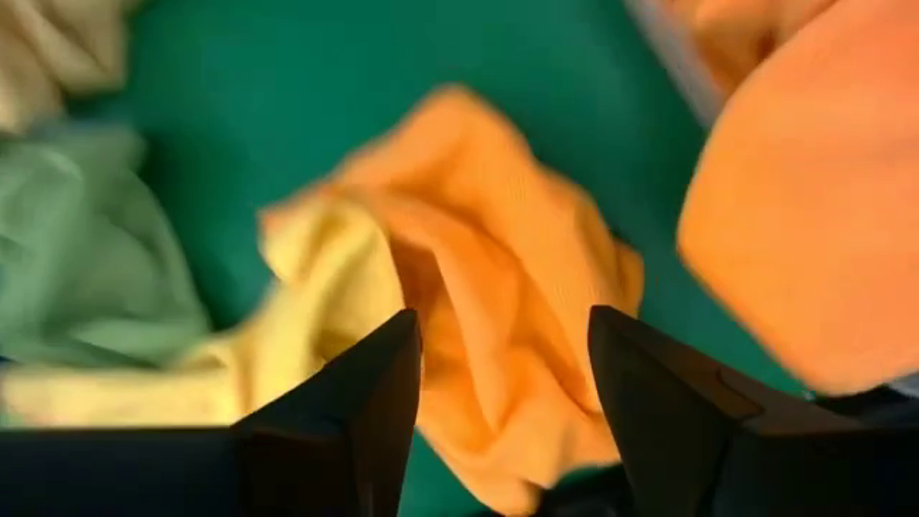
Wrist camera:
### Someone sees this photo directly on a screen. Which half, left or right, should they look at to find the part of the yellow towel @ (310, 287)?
left

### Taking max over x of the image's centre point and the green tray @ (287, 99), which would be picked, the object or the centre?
the centre

